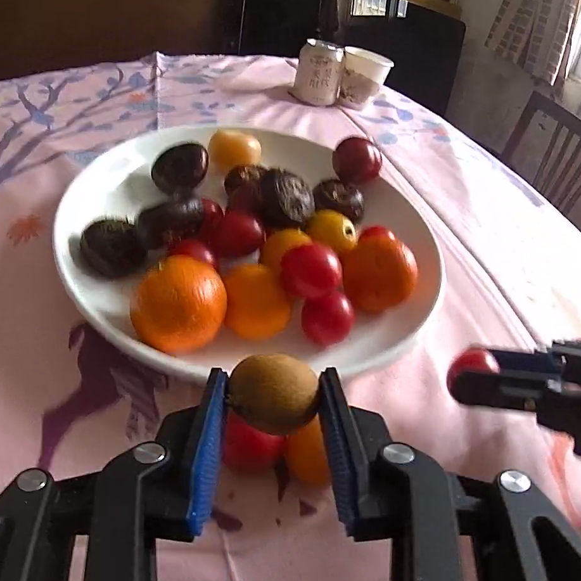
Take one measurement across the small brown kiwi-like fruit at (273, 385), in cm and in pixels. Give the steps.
Real span: about 2.4 cm
Opposite edges: (273, 354), (273, 434)
Span in the image = 434 - 354 = 80 px
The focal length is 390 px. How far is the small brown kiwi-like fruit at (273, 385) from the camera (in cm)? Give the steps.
Distance = focal length * real span / span in the image = 390 * 2.4 / 80 = 11.7 cm
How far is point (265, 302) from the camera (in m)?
0.19
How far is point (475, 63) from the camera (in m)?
1.31
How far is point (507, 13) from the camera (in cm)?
106.5
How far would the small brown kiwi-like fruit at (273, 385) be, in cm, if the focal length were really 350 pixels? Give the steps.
Distance = focal length * real span / span in the image = 350 * 2.4 / 80 = 10.5 cm
